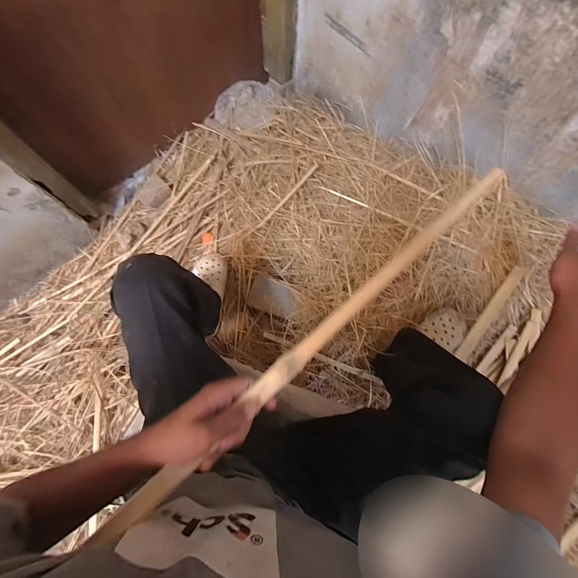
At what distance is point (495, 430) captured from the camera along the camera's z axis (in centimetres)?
36.4

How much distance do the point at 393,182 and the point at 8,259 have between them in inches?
44.90

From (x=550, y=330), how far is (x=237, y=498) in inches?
19.61

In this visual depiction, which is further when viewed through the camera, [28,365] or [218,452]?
[28,365]

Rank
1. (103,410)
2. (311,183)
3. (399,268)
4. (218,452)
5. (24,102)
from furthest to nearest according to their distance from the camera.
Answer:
(311,183)
(103,410)
(24,102)
(399,268)
(218,452)

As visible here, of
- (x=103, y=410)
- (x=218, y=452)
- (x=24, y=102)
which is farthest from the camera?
(x=103, y=410)

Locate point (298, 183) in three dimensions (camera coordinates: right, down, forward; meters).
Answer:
(0.031, -0.347, 0.964)

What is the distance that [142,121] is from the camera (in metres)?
0.914

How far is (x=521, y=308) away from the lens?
2.561 feet

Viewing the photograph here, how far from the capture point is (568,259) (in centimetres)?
42.3

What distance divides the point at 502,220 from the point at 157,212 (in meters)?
1.046

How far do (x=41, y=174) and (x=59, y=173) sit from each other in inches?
2.07

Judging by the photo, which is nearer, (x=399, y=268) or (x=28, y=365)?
(x=399, y=268)

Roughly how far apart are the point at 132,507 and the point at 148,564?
0.053 m

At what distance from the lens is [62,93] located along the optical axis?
0.713m

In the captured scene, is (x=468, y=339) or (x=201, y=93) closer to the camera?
(x=468, y=339)

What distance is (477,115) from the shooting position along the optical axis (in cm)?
73.7

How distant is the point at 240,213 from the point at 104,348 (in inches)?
22.93

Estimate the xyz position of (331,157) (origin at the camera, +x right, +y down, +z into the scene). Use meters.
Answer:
(0.143, -0.437, 0.978)

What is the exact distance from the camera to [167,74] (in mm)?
880

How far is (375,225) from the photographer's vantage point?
848mm

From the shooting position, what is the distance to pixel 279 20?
36.72 inches

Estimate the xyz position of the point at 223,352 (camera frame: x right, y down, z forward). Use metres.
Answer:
(-0.190, 0.185, 0.856)
